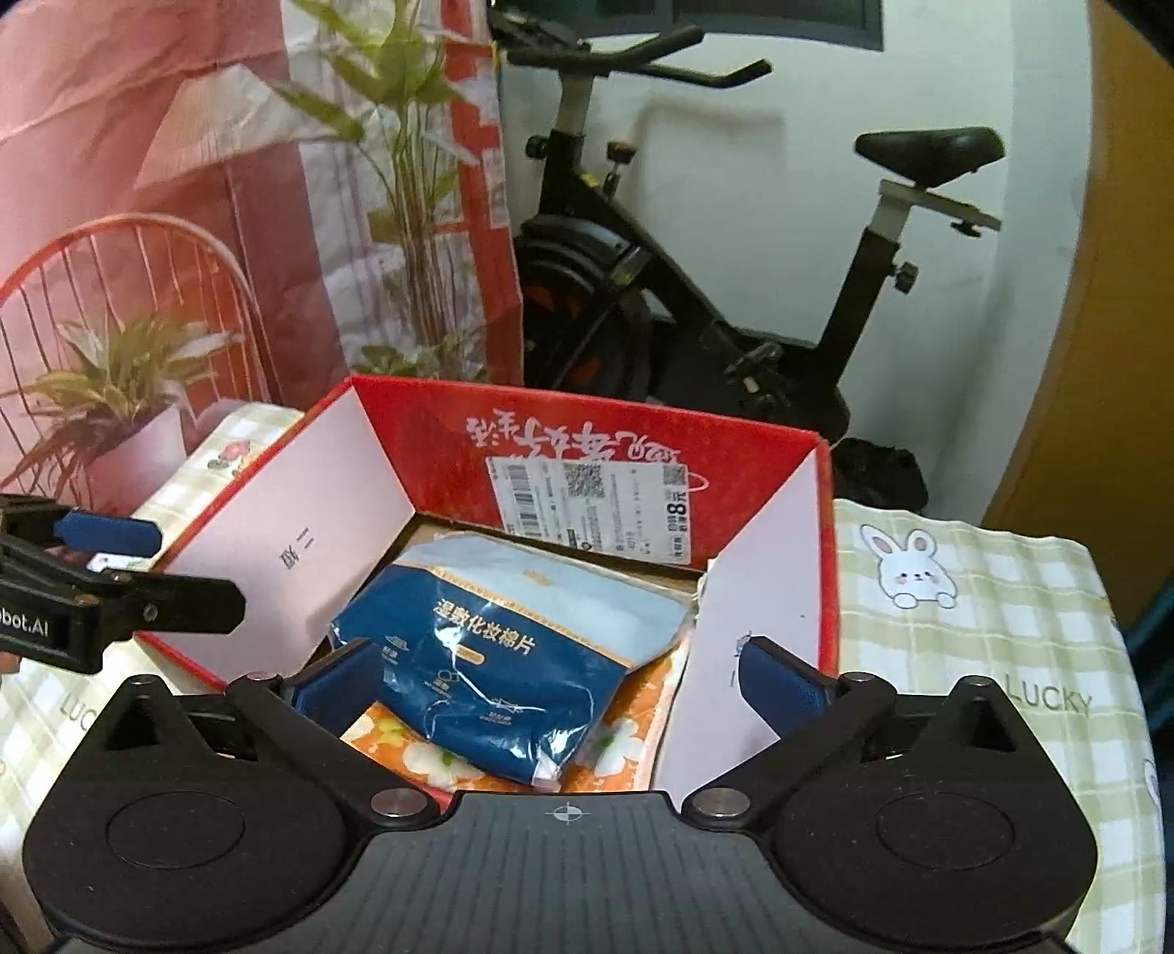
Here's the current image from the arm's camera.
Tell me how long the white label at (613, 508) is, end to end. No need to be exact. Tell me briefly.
Best guess, 5 inches.

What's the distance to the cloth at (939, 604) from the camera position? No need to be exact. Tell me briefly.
Looks like 13 inches.

